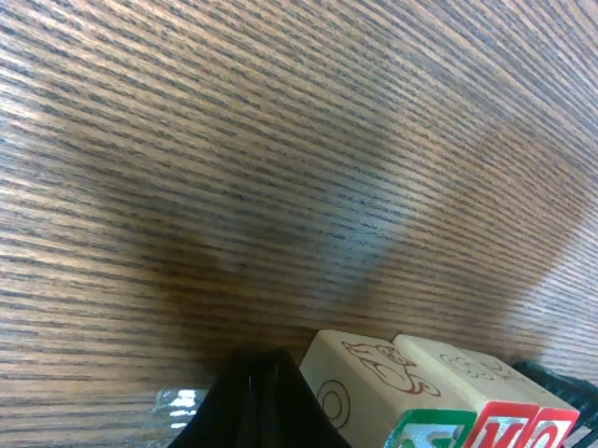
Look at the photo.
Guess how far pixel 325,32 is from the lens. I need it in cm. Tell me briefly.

In camera coordinates, pixel 325,32 has a depth of 8 centimetres.

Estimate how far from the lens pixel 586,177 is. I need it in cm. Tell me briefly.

From the viewpoint of this photo, pixel 586,177 is 15 centimetres away.

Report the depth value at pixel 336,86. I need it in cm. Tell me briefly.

Measured from the camera, pixel 336,86 is 9 centimetres away.

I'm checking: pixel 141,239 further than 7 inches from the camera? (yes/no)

No.

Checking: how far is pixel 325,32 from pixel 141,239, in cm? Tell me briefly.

Pixel 141,239 lies at a distance from pixel 325,32 of about 5 centimetres.

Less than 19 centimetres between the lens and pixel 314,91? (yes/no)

Yes.

